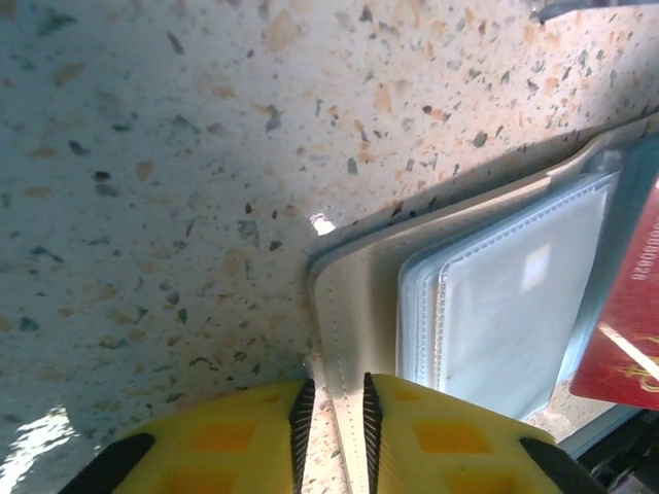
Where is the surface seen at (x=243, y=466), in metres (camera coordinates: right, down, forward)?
(-0.012, 0.031, 0.056)

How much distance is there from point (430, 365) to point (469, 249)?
28 mm

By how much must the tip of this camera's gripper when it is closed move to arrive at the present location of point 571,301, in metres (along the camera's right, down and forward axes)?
(0.066, -0.019, 0.017)

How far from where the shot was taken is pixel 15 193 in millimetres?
47

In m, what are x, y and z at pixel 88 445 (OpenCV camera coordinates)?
(-0.042, 0.035, 0.069)

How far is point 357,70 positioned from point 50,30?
0.129 ft

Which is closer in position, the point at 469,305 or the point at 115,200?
the point at 115,200

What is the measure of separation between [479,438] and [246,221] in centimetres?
5.1

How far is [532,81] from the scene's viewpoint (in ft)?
0.27

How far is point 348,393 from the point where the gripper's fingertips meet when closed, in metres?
0.007

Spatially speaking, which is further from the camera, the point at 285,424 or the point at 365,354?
the point at 365,354

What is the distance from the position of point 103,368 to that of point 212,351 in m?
0.02

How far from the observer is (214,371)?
0.08 metres

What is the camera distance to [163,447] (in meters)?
0.06

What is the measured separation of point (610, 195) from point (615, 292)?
0.03 metres

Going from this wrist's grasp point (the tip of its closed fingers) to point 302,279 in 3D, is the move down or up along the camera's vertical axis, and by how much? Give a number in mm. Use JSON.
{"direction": "up", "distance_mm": 28}

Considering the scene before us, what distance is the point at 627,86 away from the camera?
99 mm

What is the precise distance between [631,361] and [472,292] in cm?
7.9

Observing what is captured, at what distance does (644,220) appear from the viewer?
93 millimetres

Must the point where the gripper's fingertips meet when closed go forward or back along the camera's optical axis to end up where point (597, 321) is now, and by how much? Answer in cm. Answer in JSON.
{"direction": "forward", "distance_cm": 2.1}

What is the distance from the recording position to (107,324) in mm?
61

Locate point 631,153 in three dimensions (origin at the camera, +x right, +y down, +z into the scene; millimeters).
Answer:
(71, -22, 93)

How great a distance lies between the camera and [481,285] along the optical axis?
0.09 m

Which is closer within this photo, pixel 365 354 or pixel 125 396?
pixel 125 396

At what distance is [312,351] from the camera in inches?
3.42
